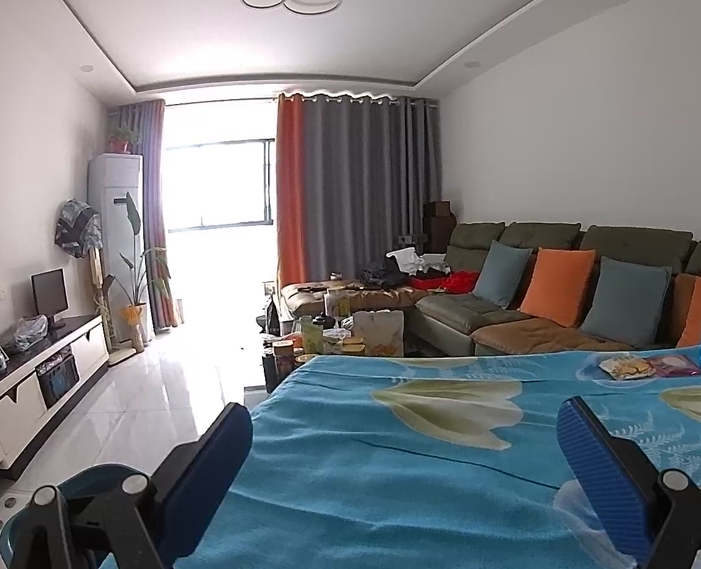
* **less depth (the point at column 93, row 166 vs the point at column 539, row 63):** The point at column 539, row 63.
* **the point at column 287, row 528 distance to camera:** 0.6 feet.
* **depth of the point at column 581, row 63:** 5.9 feet.
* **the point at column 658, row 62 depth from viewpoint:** 4.0 feet.
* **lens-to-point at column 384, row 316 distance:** 4.0 feet.
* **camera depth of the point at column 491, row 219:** 9.8 feet.
